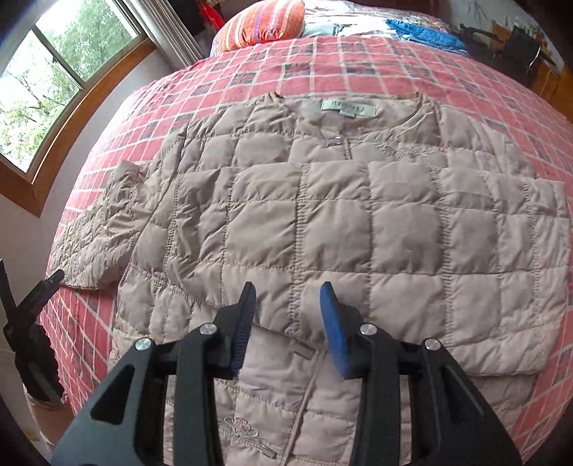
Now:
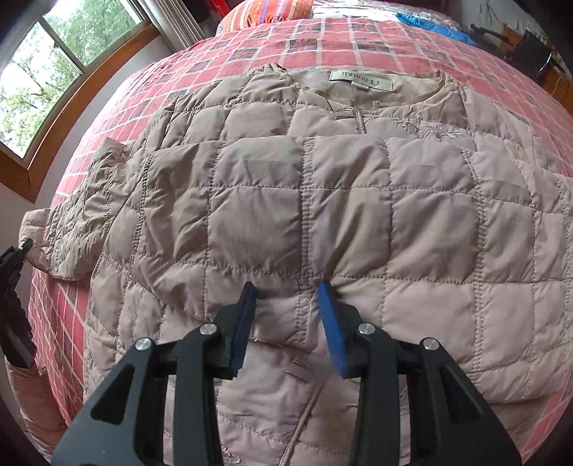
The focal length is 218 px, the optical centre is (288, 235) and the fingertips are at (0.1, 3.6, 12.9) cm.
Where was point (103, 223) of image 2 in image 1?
[129, 238]
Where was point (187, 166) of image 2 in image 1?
[211, 186]
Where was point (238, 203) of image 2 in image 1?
[249, 213]
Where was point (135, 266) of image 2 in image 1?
[168, 265]
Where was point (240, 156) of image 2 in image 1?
[251, 178]
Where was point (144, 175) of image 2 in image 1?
[175, 193]
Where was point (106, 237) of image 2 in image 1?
[133, 249]
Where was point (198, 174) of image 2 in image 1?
[219, 193]
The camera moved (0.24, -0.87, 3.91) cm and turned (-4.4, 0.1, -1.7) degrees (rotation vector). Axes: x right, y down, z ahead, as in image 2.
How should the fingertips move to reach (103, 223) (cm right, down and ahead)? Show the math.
In image 1: (129, 238)
Lens distortion: too large to triangulate
Depth by eye ≈ 17.2 cm
Right of the camera ≈ -20.0 cm
Down from the camera ≈ -1.2 cm
From the fingertips = (right, down, depth) - fingertips = (-20.0, -1.2, 17.2) - (0.1, 3.6, 12.9) = (-20.1, -4.8, 4.3) cm
Between the fingers? no
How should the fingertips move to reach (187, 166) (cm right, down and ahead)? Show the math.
In image 1: (211, 186)
Lens distortion: too large to triangulate
Depth by eye ≈ 15.9 cm
Right of the camera ≈ -8.3 cm
Down from the camera ≈ -5.6 cm
From the fingertips = (right, down, depth) - fingertips = (-8.3, -5.6, 15.9) - (0.1, 3.6, 12.9) = (-8.4, -9.2, 3.0) cm
Between the fingers? no
